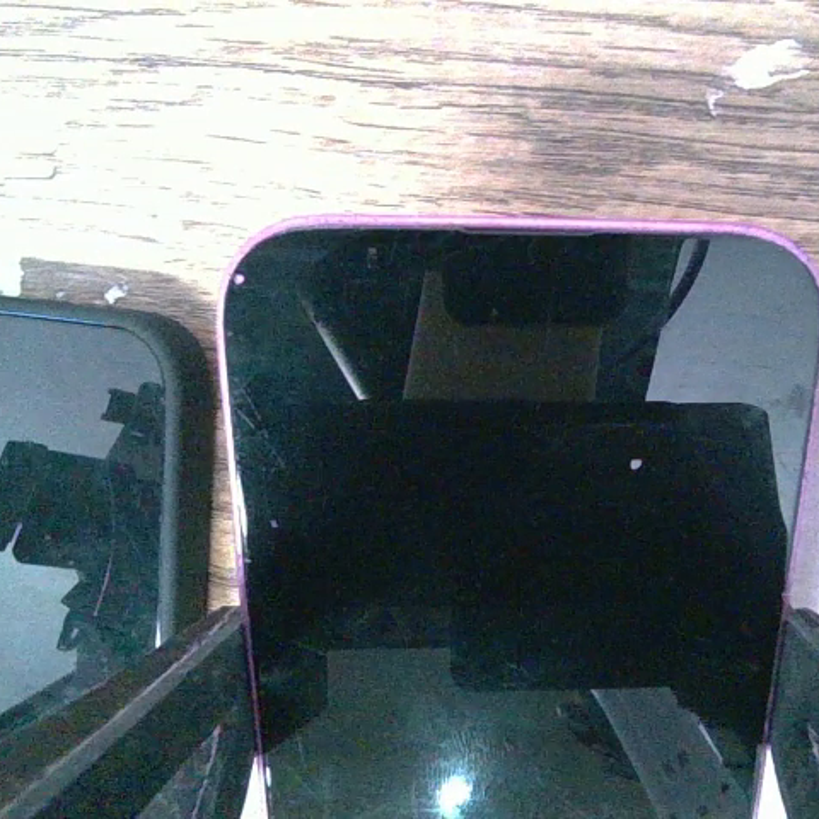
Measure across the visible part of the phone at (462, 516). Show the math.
Actual span ≈ 6.8 cm
Opposite edges: (237, 516), (796, 518)
Span in pixels = sqrt((796 - 237)^2 + (518 - 516)^2) = 559 px
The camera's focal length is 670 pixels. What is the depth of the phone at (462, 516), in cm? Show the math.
Distance = focal length * actual span / span in pixels = 670 * 6.8 / 559 = 8.2 cm
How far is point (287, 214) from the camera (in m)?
0.13
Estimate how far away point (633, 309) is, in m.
0.08
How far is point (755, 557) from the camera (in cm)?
8.2
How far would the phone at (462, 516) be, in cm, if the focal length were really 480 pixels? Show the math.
Distance = focal length * actual span / span in pixels = 480 * 6.8 / 559 = 5.8 cm
